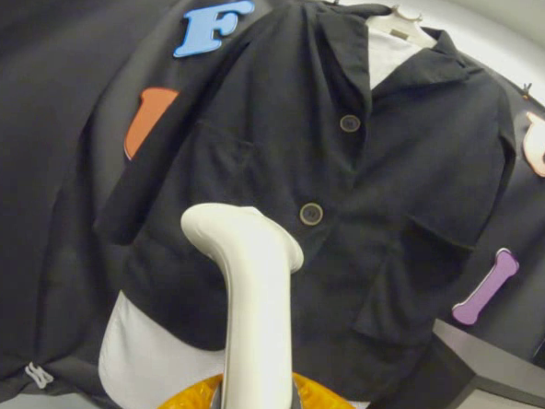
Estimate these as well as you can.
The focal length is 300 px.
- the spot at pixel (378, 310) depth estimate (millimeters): 280
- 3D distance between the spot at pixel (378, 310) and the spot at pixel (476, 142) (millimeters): 285
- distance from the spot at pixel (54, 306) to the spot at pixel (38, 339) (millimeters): 242
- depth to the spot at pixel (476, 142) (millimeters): 320
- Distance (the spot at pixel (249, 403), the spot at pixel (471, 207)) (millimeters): 341
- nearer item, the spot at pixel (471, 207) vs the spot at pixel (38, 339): spot at pixel (471, 207)
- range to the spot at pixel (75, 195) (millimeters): 842
